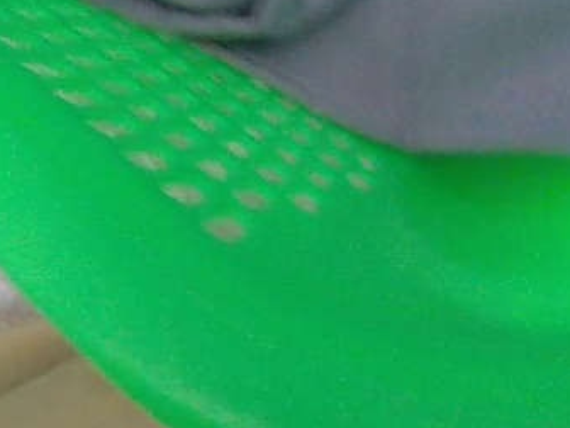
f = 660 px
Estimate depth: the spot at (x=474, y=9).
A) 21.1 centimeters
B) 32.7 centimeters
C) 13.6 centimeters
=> C)
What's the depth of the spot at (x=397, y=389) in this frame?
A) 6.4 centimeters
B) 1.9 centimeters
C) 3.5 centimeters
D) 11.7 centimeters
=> A)
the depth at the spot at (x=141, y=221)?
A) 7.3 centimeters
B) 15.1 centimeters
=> A)
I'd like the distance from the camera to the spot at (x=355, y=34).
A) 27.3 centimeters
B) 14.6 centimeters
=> B)
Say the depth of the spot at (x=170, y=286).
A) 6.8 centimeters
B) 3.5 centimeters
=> A)
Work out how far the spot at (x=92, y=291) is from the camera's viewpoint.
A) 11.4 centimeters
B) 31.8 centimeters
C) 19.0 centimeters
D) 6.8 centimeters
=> D)
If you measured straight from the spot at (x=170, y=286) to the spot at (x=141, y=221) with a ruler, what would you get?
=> 0.9 centimeters
